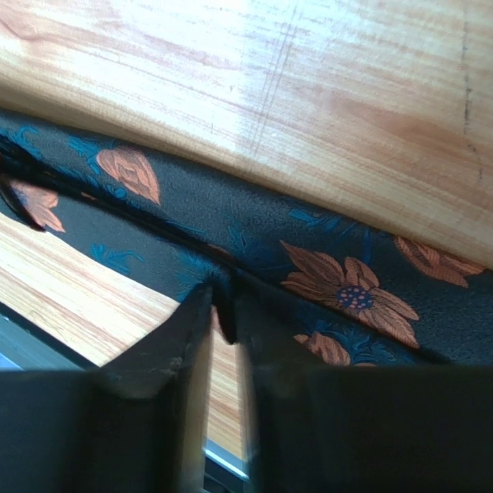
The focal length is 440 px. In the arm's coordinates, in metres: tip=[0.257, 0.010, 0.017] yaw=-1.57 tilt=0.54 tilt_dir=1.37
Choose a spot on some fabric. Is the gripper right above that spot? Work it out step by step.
Fabric: pixel (383, 302)
Going straight down, the gripper lands at: (233, 281)
Offset right in the picture ≈ 0.048 m
Offset up in the picture ≈ 0.025 m (as if seen from straight overhead; perspective puts the point's pixel below the landing spot)
Picture right, in the arm's axes = (cos(yaw), sin(yaw)) = (cos(-1.57), sin(-1.57)) = (0.001, -1.000)
Picture up, in the arm's axes = (-sin(yaw), cos(yaw)) = (1.000, 0.001)
Move = offset right × picture right + offset up × picture up = 0.048 × (0.001, -1.000) + 0.025 × (1.000, 0.001) = (0.025, -0.048) m
Goal = tip + move = (0.257, 0.010) + (0.025, -0.048) = (0.282, -0.038) m
Length of the move = √(0.025² + (-0.048)²) = 0.054 m
Lined up (within 0.02 m)? 0.054 ≥ 0.02, so no
